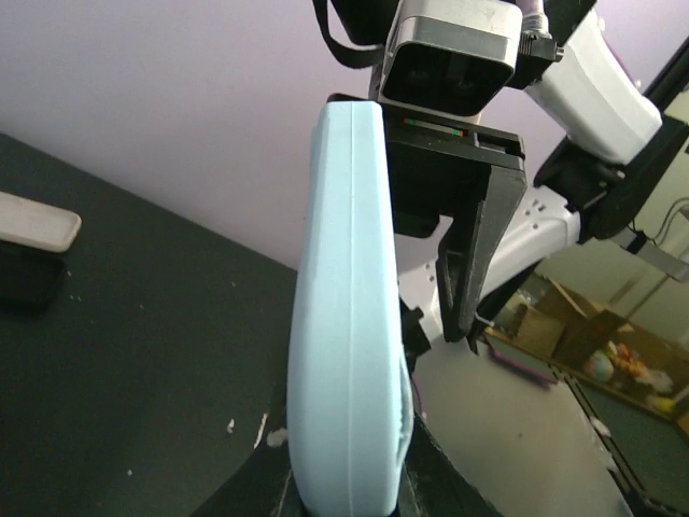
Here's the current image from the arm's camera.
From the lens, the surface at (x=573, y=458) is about 63.6 cm away.
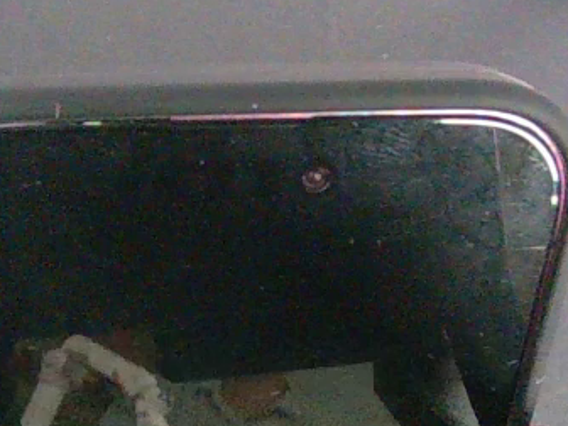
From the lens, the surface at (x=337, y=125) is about 6.6 cm away.
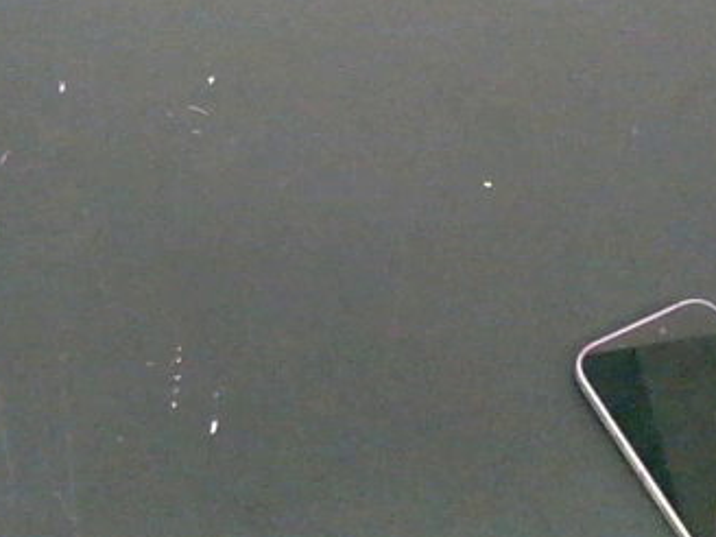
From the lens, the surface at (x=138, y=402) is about 37.1 cm away.
